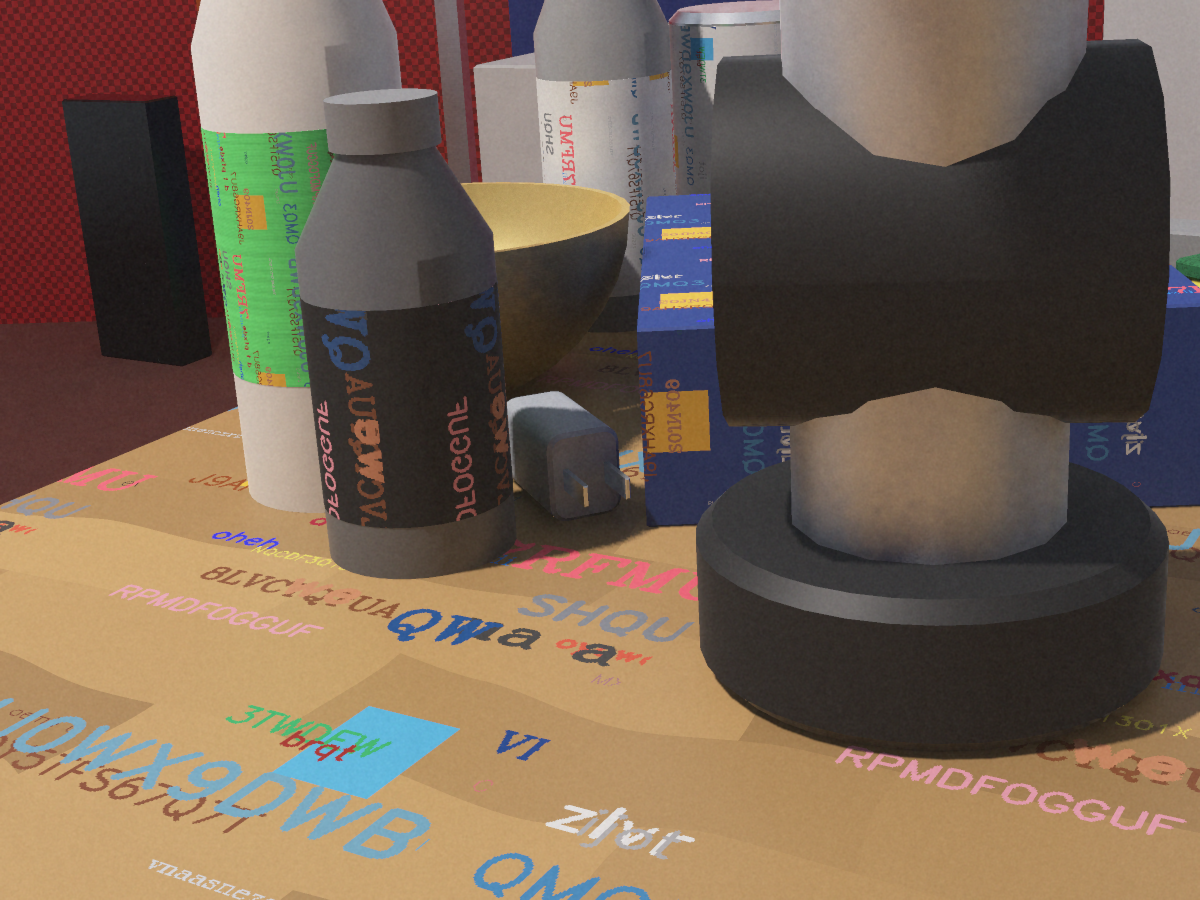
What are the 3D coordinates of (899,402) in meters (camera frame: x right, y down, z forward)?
(0.063, -0.010, 0.355)

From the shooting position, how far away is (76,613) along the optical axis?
1.492 feet

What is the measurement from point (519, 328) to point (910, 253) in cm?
26.3

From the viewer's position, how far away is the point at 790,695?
36.6 centimetres

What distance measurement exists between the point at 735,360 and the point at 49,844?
17.0 centimetres

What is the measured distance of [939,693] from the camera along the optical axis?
0.350 metres

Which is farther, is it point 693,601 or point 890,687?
point 693,601

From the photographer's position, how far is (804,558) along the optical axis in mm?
372

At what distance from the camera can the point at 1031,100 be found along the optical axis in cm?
33.3

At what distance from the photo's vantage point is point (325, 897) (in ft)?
1.050

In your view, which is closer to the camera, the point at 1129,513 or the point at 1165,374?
the point at 1129,513

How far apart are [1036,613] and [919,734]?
0.035 m

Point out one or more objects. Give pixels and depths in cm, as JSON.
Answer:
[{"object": "bottle", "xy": [404, 348], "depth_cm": 44.3}]

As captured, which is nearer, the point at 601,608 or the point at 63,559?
the point at 601,608

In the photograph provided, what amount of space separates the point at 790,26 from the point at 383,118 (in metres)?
0.130

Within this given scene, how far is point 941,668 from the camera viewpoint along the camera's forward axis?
0.348 m

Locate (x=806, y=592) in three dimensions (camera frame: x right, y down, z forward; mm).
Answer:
(43, 30, 358)

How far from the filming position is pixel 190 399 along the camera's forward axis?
3505 millimetres
